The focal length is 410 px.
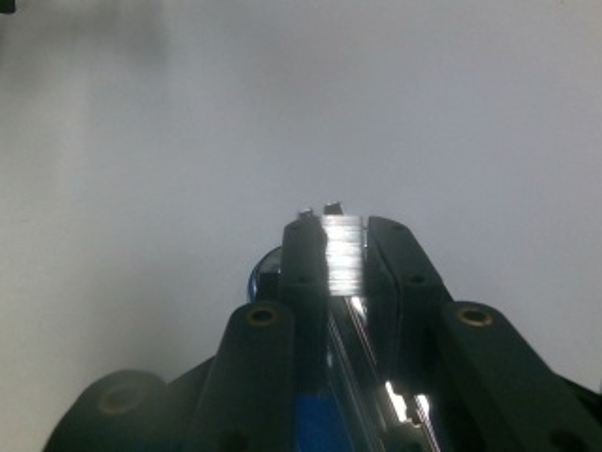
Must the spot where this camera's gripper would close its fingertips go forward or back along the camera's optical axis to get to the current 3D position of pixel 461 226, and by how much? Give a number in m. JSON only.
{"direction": "forward", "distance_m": 0.059}

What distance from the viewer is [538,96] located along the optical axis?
8.37 inches

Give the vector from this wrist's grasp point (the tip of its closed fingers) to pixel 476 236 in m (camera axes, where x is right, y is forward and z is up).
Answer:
(0.063, 0.057, 0.002)

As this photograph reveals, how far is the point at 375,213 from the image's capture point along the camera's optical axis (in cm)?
17.7

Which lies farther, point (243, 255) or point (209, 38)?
point (209, 38)

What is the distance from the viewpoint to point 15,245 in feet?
0.571

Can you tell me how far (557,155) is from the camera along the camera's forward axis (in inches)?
7.52

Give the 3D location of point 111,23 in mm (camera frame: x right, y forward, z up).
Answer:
(-121, 262, 130)

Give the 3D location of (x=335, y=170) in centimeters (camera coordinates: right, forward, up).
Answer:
(1.6, 19.0, 2.6)

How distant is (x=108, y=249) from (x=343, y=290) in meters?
0.120

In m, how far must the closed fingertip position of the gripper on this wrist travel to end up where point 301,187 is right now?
0.078

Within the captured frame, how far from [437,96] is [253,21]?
12.7 cm

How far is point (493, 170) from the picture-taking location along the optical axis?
0.187 meters

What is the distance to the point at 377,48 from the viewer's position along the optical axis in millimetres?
239

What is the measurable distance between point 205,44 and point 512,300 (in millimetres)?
216

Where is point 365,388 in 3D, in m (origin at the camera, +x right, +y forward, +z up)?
(0.013, 0.082, -0.033)

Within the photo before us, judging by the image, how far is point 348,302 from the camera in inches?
3.62

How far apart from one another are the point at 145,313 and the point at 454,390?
126mm

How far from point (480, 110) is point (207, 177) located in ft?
0.465

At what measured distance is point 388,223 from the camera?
0.098m

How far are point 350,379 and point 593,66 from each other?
24.0 cm

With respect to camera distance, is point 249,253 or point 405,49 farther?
point 405,49

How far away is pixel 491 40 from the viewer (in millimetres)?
239

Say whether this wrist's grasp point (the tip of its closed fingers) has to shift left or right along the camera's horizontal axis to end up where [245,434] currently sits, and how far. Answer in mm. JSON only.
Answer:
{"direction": "left", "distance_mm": 17}

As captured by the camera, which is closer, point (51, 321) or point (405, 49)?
point (51, 321)

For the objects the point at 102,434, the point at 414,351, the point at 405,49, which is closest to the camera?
the point at 102,434

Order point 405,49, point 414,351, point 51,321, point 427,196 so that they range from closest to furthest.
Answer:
1. point 414,351
2. point 51,321
3. point 427,196
4. point 405,49
